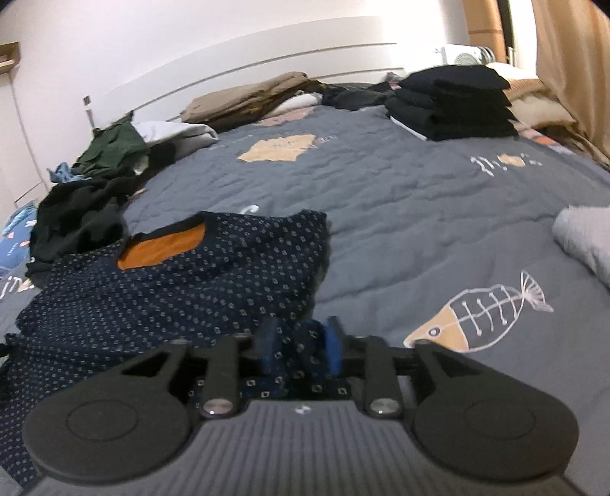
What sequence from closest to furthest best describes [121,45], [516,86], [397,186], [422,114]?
[397,186] → [422,114] → [516,86] → [121,45]

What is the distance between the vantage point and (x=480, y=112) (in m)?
0.490

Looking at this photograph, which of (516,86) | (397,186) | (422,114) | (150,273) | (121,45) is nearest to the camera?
(150,273)

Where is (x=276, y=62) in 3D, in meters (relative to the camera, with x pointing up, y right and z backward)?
(1.052, -0.138, -1.279)

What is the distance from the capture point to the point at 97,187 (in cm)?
58.4

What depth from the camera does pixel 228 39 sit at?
1212mm

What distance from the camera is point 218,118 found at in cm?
113.2

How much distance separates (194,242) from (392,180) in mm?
297

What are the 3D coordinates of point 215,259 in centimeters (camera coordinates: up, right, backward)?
(-0.4, -9.3, -29.7)

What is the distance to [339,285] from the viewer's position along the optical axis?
9.98 inches

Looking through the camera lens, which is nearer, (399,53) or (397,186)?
(397,186)

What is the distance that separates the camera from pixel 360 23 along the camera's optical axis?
1175 millimetres

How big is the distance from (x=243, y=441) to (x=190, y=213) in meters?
0.478

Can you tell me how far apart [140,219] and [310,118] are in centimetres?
71.1

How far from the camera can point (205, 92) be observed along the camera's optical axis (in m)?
1.349

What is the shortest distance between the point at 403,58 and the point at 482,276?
164.8cm

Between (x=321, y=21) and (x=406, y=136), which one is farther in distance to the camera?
(x=321, y=21)

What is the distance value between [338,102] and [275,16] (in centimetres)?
76.6

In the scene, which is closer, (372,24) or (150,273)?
(150,273)

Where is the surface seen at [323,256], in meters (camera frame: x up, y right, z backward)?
(-0.001, 0.021, -0.285)

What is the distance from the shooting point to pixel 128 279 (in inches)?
11.47

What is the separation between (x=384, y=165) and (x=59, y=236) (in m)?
0.752

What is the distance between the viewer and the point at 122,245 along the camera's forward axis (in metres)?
0.402
